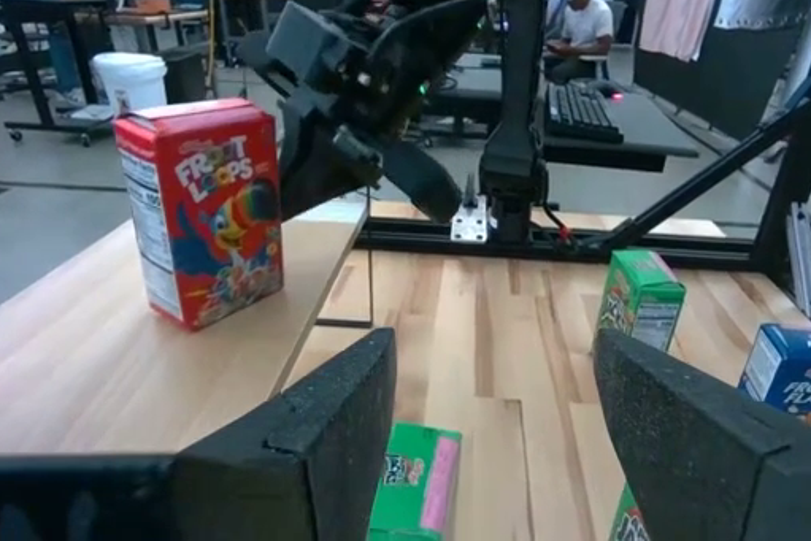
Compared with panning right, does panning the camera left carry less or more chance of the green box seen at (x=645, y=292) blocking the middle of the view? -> less
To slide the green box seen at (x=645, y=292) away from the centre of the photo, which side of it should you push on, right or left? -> left
